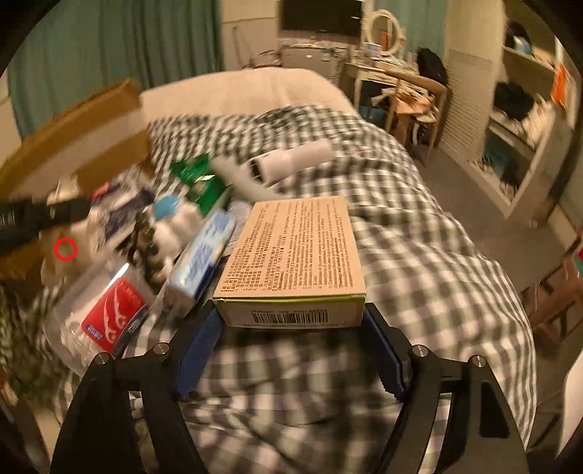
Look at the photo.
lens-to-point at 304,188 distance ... 9.4 inches.
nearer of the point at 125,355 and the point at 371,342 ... The point at 371,342.
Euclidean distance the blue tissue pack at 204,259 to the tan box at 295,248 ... 2.4 inches.
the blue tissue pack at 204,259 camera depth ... 5.4 inches.
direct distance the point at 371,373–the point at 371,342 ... 1.0 inches.
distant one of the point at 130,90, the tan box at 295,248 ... The point at 130,90.
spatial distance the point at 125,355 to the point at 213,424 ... 3.4 inches.
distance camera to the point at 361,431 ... 3.3 inches.
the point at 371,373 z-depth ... 3.9 inches.
